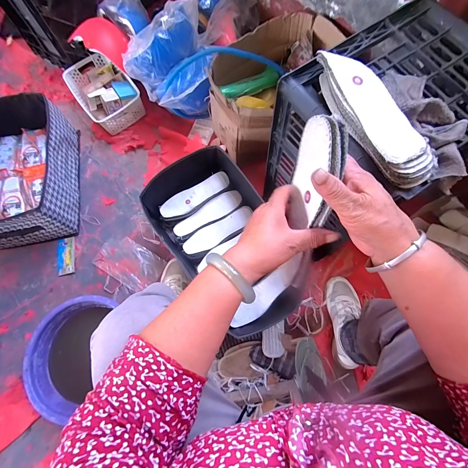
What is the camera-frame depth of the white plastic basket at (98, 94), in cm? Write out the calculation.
Edges: (80, 60), (131, 126)
Real size parallel to the image plane: about 31.3 cm
Size in the image = sqrt((131 - 80)^2 + (126 - 60)^2) = 83 px
Focal length: about 260 px
Depth = focal length * real size / size in the image = 260 * 31.3 / 83 = 98.0 cm
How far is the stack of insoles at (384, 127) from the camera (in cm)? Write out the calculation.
Edges: (318, 51), (426, 180)
Real size parallel to the image plane: about 23.9 cm
Size in the image = sqrt((426 - 318)^2 + (180 - 51)^2) = 168 px
Depth = focal length * real size / size in the image = 260 * 23.9 / 168 = 37.0 cm
